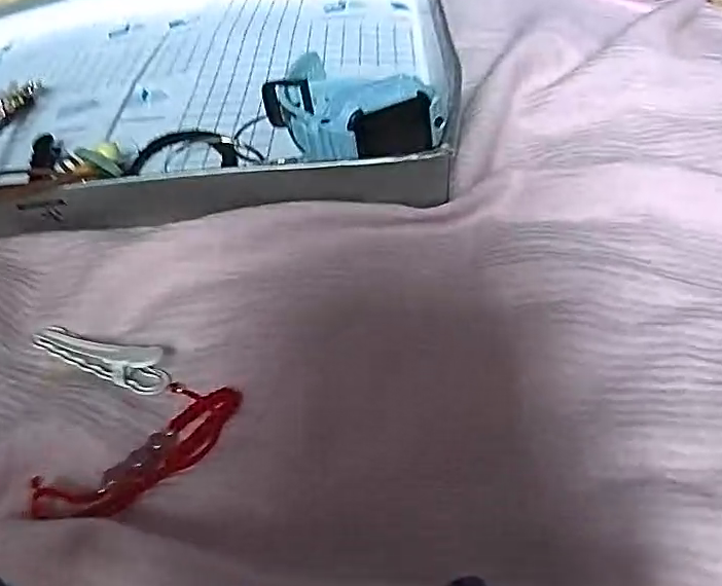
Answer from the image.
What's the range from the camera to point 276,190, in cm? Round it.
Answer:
approx. 23 cm
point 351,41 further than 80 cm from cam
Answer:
no
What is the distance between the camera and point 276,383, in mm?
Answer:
approx. 189 mm
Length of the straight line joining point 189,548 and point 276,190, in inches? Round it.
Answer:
approx. 5 in
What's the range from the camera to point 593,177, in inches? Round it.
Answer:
approx. 10 in
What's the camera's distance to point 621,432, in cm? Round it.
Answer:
approx. 17 cm
